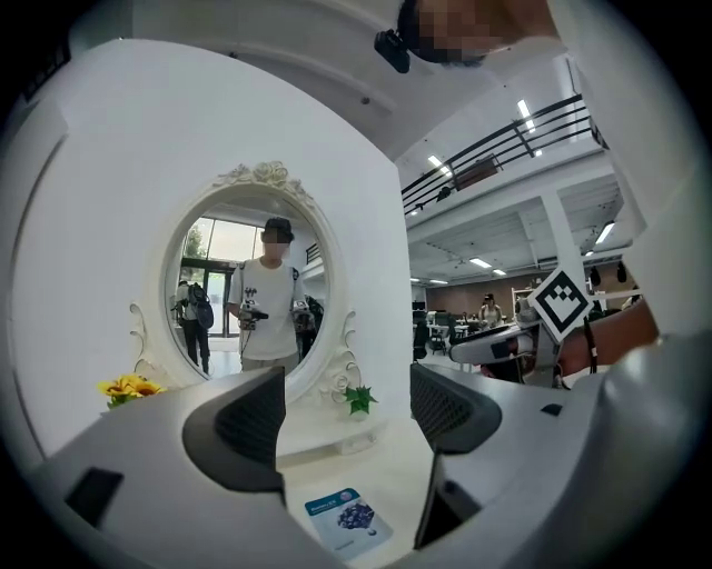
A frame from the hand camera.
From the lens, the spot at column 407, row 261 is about 81.1 cm away.
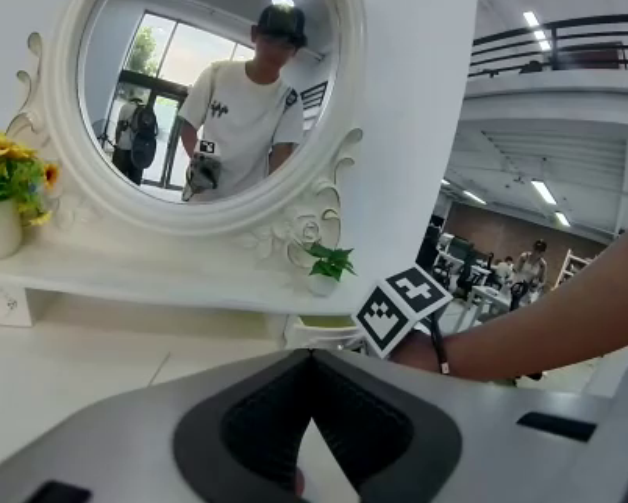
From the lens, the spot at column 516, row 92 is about 166.9 cm away.
